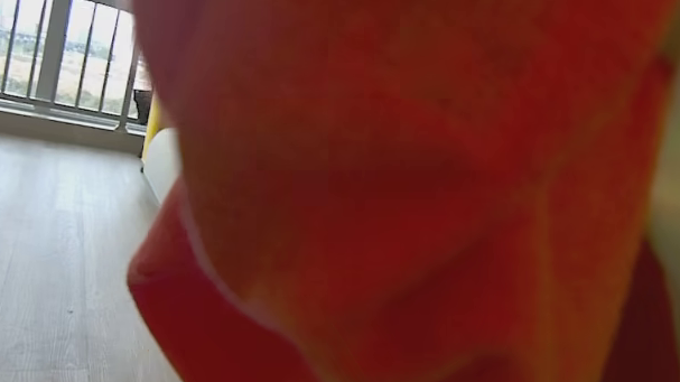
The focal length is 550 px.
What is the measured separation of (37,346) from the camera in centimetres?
136.3

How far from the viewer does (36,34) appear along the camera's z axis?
330.3 cm

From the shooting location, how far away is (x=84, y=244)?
196.2 cm

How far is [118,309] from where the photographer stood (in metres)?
1.580

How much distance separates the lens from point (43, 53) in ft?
11.011

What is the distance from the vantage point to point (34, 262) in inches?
70.04

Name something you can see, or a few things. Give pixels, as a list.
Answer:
- red-and-white garment [427, 133]

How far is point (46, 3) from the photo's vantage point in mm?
3261
